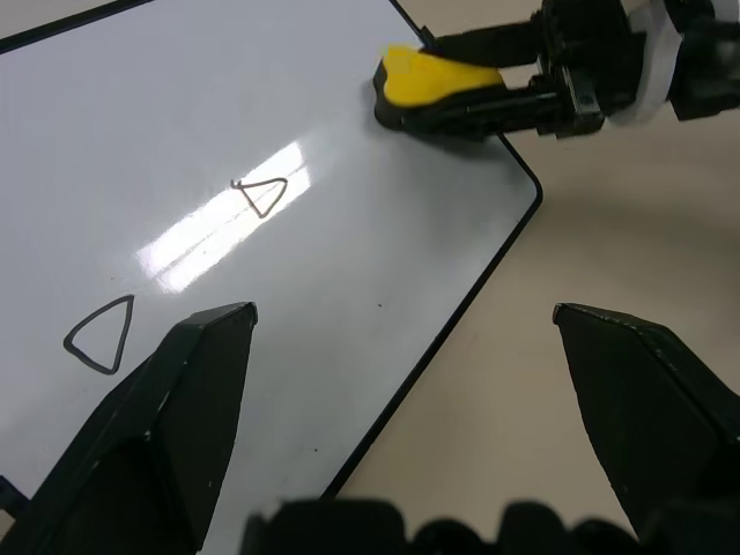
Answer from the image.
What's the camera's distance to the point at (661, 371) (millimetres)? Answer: 69mm.
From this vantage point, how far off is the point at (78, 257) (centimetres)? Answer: 14.7cm.
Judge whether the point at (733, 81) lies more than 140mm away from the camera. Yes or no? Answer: Yes.
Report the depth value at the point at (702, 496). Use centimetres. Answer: 6.2cm.
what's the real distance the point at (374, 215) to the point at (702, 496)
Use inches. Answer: 6.7in.
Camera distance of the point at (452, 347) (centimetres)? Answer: 22.7cm.
